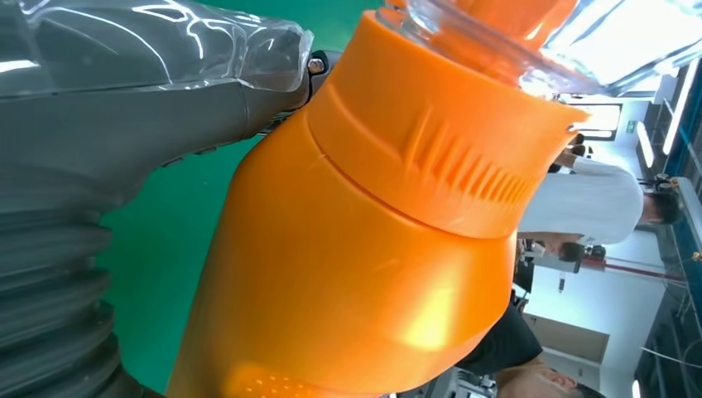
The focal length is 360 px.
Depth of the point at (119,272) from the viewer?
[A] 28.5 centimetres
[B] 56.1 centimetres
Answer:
[A]
